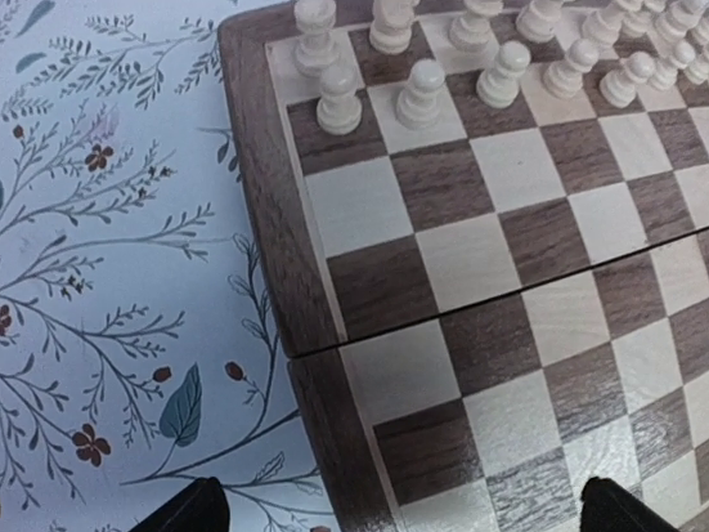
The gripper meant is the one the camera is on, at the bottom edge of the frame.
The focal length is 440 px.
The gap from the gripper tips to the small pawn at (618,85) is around 17.7 cm.
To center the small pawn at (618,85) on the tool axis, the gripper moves 9.1 cm right and 9.6 cm up.
